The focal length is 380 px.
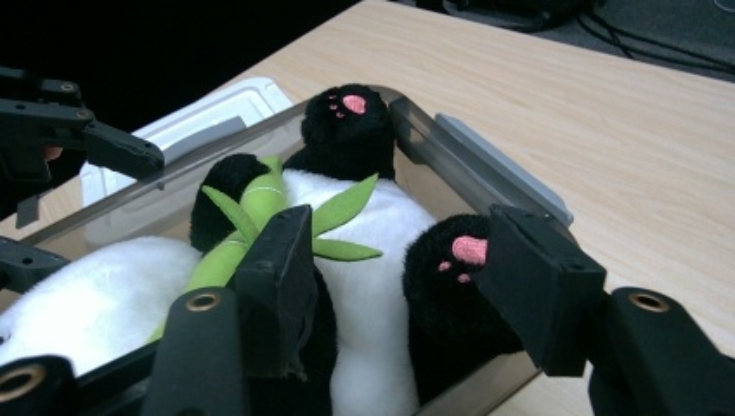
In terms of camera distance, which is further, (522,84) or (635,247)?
(522,84)

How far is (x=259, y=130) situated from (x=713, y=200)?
308mm

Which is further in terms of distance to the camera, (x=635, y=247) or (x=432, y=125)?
(x=635, y=247)

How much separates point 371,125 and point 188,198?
10.1 cm

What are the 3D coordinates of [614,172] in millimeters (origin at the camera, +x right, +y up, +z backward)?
(193, 27, -292)

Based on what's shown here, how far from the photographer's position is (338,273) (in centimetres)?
13.6

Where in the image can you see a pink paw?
[465, 260]

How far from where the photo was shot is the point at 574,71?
380mm

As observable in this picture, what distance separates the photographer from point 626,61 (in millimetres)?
376

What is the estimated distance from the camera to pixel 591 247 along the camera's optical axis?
25.7 cm

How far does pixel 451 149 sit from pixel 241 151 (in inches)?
4.15

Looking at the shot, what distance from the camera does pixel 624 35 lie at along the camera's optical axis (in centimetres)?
144.8

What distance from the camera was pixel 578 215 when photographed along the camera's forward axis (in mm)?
274

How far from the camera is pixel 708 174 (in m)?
0.276

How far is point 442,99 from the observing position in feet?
1.278

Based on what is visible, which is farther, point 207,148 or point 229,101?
point 229,101

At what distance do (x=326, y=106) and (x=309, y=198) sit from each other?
0.049m

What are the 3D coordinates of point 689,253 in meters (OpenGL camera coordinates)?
(0.208, -0.030, -0.242)
